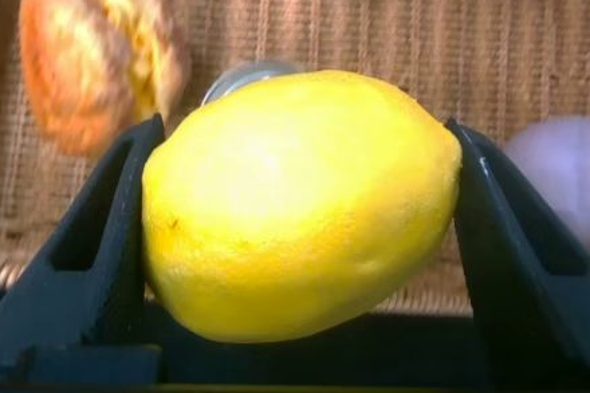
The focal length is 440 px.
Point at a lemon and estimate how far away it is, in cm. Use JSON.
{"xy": [301, 177], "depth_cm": 8.6}
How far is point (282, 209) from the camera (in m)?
0.084
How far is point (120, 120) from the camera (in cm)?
16.2
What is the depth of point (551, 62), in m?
0.257
